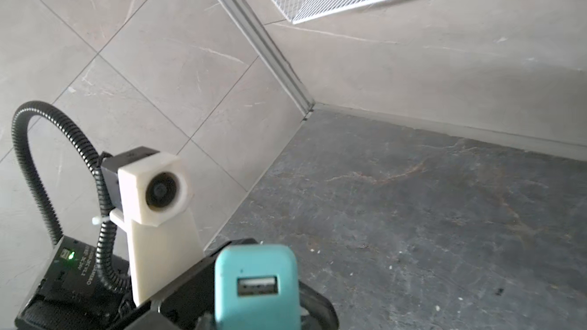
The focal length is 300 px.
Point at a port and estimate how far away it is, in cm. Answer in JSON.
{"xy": [249, 286], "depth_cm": 9.1}
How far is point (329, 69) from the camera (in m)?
0.646
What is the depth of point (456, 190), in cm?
41.4
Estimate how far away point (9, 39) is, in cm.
53.6
